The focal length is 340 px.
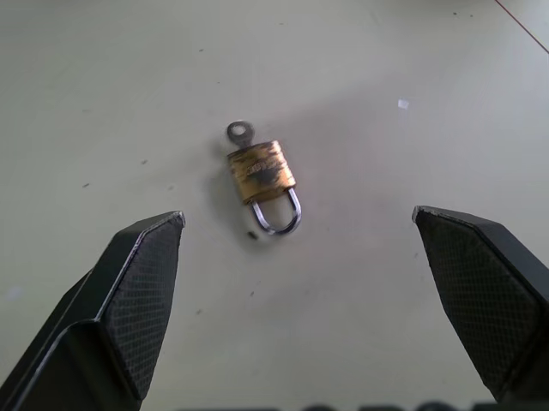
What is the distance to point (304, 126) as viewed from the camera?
0.155m

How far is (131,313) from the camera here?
66 millimetres

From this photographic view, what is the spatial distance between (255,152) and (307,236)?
4.1 cm

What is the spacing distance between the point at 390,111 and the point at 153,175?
0.371 ft

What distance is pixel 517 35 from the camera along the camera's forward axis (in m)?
0.190

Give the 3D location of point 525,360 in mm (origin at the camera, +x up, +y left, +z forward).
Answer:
(-28, -46, 60)

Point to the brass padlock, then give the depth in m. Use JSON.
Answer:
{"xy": [262, 171], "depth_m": 0.138}

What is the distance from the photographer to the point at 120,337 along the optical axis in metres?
0.061

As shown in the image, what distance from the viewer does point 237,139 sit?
0.150 metres

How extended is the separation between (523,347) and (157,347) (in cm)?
7.3

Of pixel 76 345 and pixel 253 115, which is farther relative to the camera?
pixel 253 115

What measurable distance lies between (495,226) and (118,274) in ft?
0.262

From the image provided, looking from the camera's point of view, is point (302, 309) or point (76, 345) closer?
point (76, 345)

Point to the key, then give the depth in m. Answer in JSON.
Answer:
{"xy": [241, 133], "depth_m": 0.151}

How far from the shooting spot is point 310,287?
0.408 feet

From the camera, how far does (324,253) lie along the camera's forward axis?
0.131 metres

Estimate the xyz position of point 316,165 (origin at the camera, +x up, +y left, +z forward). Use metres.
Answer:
(0.017, -0.020, 0.148)

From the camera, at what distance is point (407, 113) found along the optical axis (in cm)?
16.2
